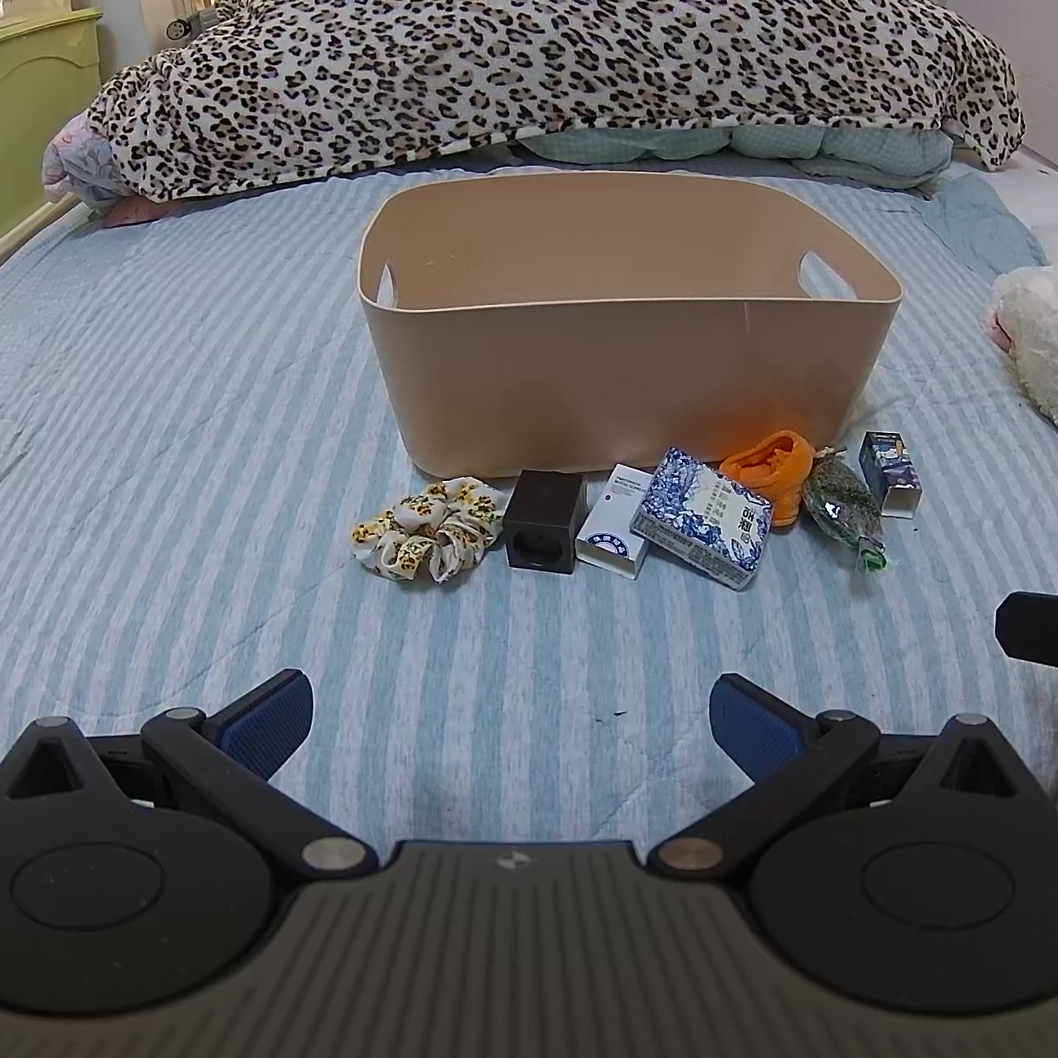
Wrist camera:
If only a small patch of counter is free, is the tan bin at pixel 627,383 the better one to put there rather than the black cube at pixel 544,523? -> no
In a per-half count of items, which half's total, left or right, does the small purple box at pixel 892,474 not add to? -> left
